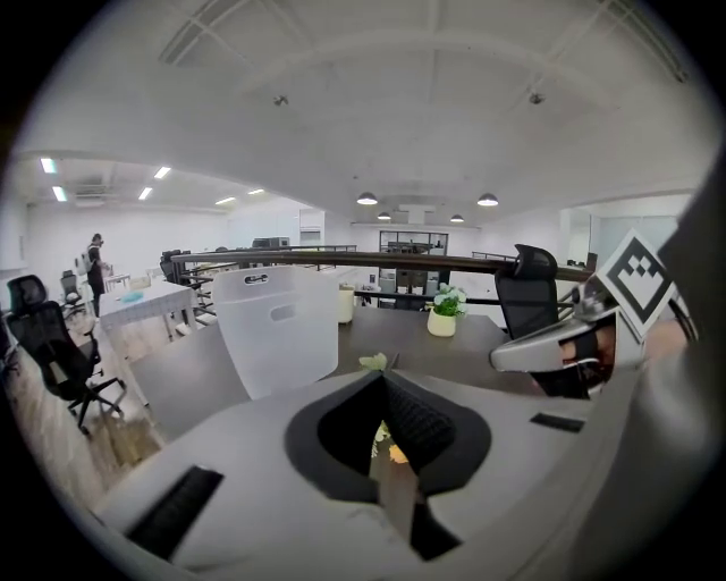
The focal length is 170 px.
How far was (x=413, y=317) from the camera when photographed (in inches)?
28.39

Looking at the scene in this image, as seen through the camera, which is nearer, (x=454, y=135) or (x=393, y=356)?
(x=393, y=356)

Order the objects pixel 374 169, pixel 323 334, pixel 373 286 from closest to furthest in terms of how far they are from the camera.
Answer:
1. pixel 323 334
2. pixel 374 169
3. pixel 373 286

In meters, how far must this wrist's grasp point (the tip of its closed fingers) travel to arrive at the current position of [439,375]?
0.33

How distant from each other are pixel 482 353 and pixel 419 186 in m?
5.33

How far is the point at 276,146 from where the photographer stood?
2198 mm

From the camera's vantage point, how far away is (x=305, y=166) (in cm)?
304.4

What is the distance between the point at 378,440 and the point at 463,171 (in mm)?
5043

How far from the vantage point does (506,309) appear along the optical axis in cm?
53.7

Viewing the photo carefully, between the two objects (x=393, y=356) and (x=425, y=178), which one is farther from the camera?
(x=425, y=178)

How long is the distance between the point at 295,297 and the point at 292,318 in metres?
0.04

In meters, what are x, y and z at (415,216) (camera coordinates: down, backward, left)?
(-2.452, -5.725, -1.409)

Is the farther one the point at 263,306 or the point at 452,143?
the point at 452,143

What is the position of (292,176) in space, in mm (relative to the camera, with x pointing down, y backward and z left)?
(-2201, -2902, 1692)

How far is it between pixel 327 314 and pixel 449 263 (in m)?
0.67

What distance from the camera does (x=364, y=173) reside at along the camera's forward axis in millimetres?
4053

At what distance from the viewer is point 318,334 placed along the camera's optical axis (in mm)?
336

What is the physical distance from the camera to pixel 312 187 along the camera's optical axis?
358.0 cm

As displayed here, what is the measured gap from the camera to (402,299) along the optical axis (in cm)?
94.4

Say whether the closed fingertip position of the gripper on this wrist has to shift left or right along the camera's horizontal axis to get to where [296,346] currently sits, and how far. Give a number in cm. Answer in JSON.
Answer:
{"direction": "left", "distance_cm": 15.8}

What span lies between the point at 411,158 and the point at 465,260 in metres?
3.83

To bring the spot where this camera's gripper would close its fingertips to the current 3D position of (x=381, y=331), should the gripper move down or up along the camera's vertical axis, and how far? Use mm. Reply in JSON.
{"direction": "down", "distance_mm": 113}

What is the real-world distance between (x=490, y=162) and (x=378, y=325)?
14.862 ft

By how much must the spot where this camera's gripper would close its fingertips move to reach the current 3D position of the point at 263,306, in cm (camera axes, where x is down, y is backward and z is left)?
(-2.1, -11.8, 17.6)

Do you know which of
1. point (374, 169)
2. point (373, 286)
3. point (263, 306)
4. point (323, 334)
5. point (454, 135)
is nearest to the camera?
point (263, 306)

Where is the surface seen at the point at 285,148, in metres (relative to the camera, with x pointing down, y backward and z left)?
(-2.473, -2.365, 1.631)

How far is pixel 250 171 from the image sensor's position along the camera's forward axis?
6.871 feet
